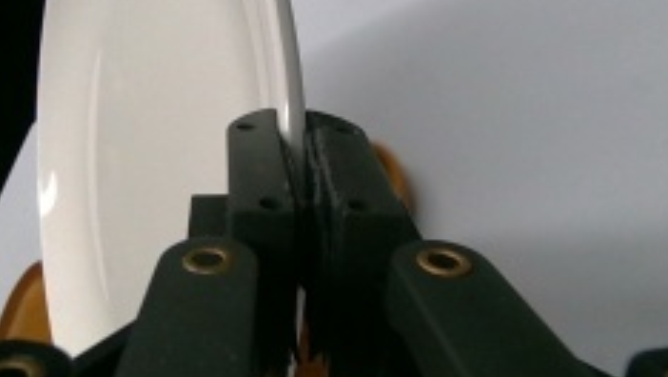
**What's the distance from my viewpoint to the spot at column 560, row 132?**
219 millimeters

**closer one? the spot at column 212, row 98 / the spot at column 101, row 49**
The spot at column 212, row 98

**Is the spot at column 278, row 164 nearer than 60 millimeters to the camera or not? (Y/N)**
N

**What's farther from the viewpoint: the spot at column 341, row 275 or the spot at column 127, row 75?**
The spot at column 127, row 75

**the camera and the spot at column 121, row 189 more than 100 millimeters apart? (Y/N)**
Y

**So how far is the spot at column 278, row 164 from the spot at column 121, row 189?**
143 millimeters

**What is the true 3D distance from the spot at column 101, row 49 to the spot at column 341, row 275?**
179 millimeters

